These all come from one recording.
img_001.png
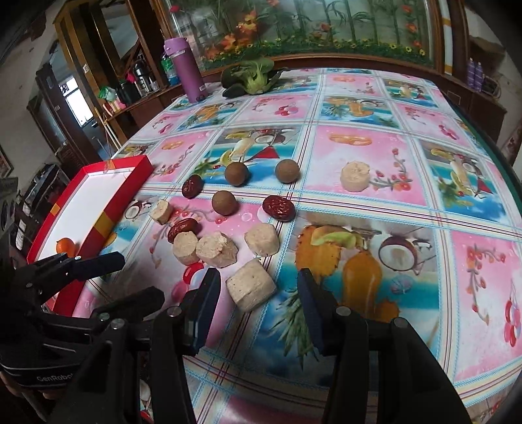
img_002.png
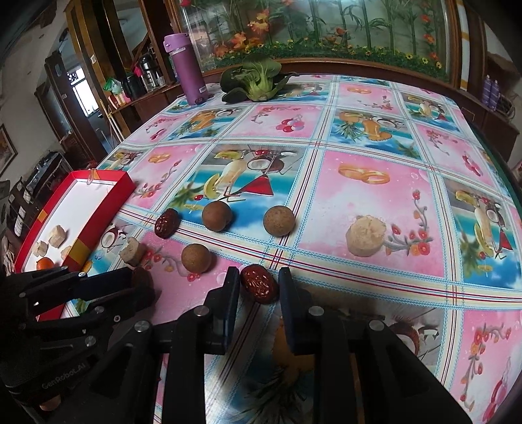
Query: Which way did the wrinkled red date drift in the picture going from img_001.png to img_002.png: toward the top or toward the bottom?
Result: toward the bottom
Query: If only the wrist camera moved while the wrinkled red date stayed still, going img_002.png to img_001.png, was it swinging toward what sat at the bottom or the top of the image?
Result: the bottom
